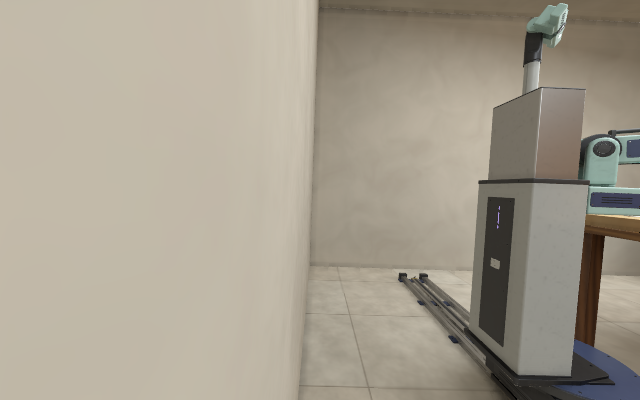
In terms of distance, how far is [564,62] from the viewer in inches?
101.34

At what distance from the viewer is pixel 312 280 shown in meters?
2.24

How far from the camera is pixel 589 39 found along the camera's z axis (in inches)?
100.99

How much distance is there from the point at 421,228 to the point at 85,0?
2.86 m

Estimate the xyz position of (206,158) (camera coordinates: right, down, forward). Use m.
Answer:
(-0.047, -0.017, 0.100)

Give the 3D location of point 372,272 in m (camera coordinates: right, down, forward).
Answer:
(0.540, 0.746, 2.517)

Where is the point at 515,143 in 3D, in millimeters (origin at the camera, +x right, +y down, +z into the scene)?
(703, -203, 879)

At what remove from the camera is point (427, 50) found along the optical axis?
8.362ft

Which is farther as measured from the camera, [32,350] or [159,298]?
[159,298]

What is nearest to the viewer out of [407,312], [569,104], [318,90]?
[569,104]

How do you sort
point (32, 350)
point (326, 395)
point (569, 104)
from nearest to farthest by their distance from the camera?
point (32, 350) < point (569, 104) < point (326, 395)

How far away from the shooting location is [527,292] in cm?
79.6

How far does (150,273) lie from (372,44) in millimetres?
3020

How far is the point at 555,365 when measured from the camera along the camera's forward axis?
0.81 m

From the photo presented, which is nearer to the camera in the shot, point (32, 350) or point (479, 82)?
point (32, 350)

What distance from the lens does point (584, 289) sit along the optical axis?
137.1 centimetres

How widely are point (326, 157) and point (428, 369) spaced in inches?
76.87

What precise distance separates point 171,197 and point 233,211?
5.9 centimetres

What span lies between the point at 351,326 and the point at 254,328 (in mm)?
1510

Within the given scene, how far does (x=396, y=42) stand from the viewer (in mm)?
2540

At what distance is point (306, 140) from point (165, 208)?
35.28 inches

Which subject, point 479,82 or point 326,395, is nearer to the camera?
point 326,395

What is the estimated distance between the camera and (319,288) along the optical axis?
2.07 metres
